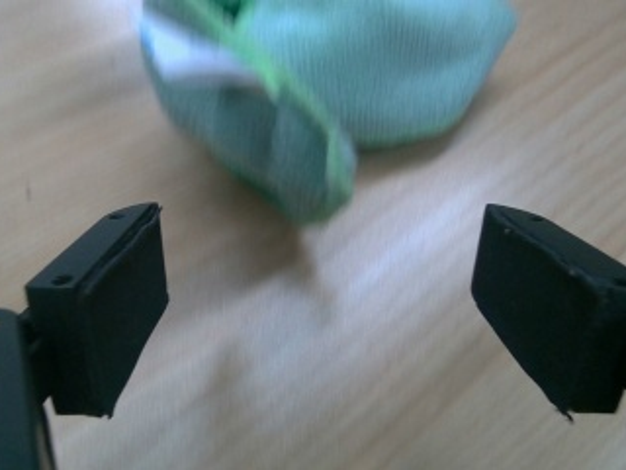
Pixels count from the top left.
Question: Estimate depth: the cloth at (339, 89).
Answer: 14.4 cm.

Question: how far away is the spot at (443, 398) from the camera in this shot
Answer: About 12.9 cm from the camera.

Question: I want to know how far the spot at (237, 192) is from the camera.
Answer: I'd say 16.5 cm.

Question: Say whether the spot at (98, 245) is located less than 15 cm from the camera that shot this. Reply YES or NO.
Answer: YES

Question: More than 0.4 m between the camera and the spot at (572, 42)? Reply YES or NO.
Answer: NO

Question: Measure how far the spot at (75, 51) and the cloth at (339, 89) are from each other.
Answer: roughly 14.9 cm

